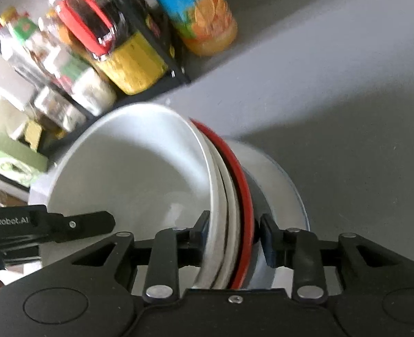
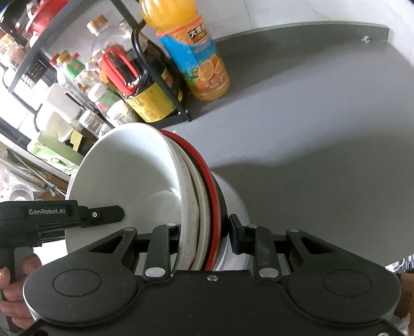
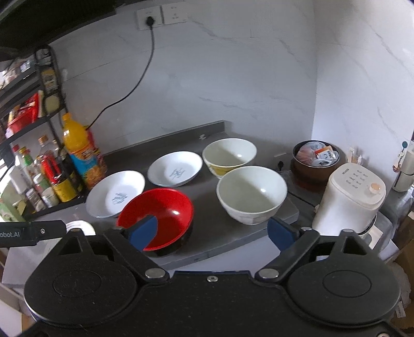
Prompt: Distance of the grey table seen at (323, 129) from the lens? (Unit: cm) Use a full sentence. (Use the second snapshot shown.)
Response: The camera is separated from the grey table seen at (323, 129) by 26.3 cm.

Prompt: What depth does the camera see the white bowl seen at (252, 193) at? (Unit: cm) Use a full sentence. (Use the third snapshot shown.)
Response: The white bowl seen at (252, 193) lies at roughly 48.4 cm from the camera.

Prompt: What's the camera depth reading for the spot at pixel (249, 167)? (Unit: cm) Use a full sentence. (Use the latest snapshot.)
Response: The distance from the camera to the spot at pixel (249, 167) is 47.2 cm.

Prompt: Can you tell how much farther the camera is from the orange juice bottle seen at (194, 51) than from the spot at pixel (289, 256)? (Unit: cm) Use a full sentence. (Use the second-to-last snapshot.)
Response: Seen from the camera, the orange juice bottle seen at (194, 51) lies further off than the spot at pixel (289, 256) by about 18.7 cm.

